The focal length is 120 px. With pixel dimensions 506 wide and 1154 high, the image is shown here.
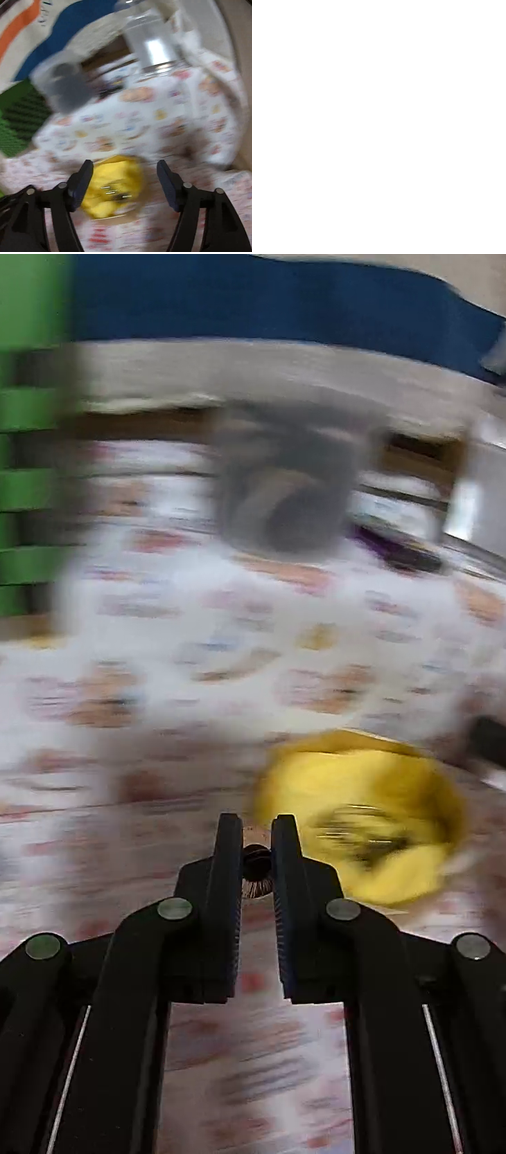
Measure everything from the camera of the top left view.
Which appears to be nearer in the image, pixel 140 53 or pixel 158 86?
pixel 158 86

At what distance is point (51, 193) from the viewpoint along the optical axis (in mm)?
60

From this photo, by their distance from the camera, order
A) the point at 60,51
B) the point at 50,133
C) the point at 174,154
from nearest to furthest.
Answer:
the point at 60,51 → the point at 50,133 → the point at 174,154

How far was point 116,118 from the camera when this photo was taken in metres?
0.166

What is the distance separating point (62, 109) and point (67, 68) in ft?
0.238

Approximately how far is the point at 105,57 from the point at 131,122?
19.9 cm

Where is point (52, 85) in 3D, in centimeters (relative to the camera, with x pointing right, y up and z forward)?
(-11.9, 6.8, 15.9)

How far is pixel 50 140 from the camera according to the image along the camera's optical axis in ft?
0.647

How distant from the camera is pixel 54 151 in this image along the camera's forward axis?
0.692 ft

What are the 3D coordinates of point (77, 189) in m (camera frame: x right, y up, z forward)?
(-0.036, -0.046, 0.073)

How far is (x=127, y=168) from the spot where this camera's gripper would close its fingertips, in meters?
0.076

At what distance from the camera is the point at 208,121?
172 mm

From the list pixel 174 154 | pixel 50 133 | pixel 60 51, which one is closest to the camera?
pixel 60 51

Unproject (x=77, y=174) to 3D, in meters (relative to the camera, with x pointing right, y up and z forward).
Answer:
(-0.041, -0.040, 0.088)

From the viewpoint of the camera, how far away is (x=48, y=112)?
27.0 cm

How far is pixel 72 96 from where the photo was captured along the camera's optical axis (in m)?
0.179

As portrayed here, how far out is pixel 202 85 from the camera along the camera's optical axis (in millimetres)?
135

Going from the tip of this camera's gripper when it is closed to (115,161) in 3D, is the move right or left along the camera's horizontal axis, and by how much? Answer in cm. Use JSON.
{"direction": "left", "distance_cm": 2.1}

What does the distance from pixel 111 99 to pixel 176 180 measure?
129mm

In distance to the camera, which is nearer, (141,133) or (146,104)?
(146,104)

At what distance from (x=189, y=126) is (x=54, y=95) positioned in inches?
9.36

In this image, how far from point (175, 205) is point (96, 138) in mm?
160

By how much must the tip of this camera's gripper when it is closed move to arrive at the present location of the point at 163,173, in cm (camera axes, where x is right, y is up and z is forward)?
(3.3, 0.0, -3.4)

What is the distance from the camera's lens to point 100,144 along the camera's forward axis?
0.205 meters

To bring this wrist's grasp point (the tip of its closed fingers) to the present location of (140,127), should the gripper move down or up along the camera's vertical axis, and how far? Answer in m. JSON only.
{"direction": "up", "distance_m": 0.039}

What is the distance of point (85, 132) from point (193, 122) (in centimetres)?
16.9

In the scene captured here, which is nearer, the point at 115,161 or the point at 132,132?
the point at 132,132
